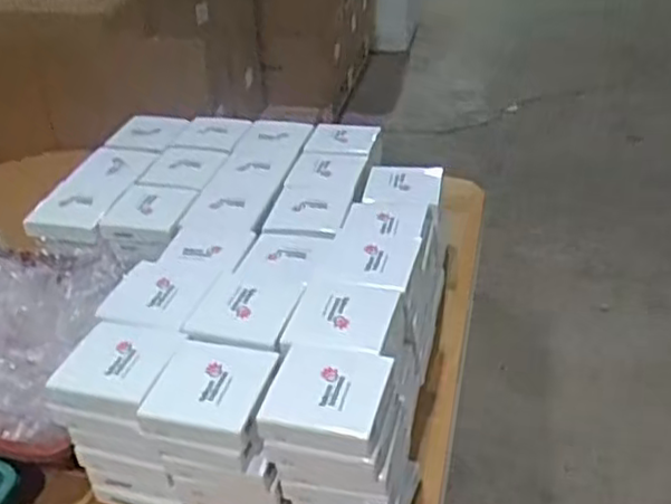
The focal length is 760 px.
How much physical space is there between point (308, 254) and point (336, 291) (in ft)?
0.334

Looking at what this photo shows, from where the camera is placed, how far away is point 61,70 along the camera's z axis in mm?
1256

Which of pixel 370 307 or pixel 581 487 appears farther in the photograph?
pixel 581 487

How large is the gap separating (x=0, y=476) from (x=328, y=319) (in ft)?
1.009

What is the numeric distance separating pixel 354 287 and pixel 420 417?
0.465 ft

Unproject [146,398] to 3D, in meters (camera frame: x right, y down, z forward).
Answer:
(-0.143, 0.111, 0.580)

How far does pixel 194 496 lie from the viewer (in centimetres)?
61.4

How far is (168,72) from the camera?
124.0cm

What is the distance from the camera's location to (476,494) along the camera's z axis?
1516 mm

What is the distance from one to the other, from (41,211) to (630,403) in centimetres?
133.7

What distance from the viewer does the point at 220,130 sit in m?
0.994

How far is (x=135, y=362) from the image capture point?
617 millimetres

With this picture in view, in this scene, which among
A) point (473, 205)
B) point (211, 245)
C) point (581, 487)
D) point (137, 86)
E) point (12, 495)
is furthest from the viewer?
point (581, 487)

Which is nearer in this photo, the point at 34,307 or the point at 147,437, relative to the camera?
the point at 147,437

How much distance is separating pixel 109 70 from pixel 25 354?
2.122 feet

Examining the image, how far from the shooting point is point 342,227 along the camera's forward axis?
790mm

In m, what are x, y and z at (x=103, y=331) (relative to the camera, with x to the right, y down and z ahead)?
(-0.197, 0.067, 0.649)

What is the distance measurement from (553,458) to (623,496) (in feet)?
0.504

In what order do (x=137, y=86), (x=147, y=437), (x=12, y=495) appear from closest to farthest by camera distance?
(x=147, y=437) < (x=12, y=495) < (x=137, y=86)

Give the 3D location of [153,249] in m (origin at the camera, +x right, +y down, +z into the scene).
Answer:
(-0.200, -0.003, 0.837)

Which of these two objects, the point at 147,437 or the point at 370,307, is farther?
the point at 370,307

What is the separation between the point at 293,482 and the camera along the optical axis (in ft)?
1.918

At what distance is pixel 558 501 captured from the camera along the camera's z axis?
1.538m
